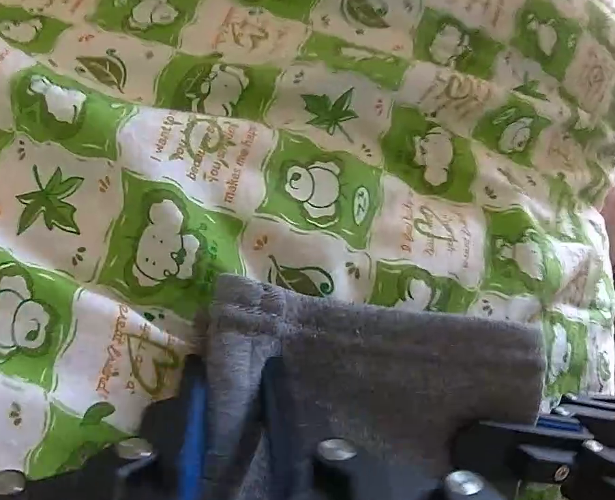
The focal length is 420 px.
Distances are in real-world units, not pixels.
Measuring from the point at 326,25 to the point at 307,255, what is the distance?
136 mm

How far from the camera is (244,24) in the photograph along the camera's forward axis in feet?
0.664

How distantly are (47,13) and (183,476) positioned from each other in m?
0.229

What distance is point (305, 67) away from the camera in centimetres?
20.2

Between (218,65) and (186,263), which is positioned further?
(218,65)

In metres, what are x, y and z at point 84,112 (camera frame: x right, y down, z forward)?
(-0.091, -0.059, 0.152)

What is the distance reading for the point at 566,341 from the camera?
0.592 feet

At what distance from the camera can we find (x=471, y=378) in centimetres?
13.1

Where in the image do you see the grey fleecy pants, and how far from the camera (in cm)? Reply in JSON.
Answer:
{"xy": [376, 366], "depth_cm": 13.3}

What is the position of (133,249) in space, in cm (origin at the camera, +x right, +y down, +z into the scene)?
(-6.6, 0.0, 15.1)

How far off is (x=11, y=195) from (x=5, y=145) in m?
0.024

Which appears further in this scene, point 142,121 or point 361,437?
point 142,121

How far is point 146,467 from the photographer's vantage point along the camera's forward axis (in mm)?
69

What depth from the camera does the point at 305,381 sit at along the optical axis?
0.129m

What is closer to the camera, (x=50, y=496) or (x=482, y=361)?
(x=50, y=496)

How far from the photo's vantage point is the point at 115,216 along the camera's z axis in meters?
0.151

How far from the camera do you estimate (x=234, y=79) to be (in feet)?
0.630
